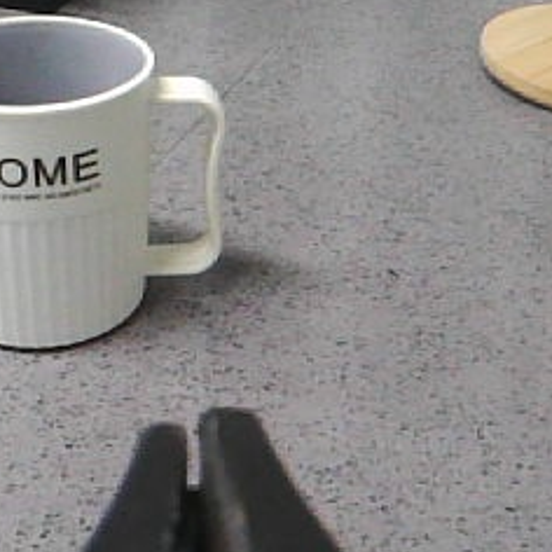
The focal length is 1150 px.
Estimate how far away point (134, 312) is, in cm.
42.6
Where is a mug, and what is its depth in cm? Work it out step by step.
Location: (17, 69)
Opposite edges: (52, 17), (103, 331)
Size in the image = √((103 - 52)² + (331 - 17)²) = 318 px
Physical size ≈ 11.4 cm
Distance from the camera = focal length × physical size / size in the image = 1150 × 11.4 / 318 = 41.2 cm
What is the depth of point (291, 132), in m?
0.56
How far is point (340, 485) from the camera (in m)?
0.35
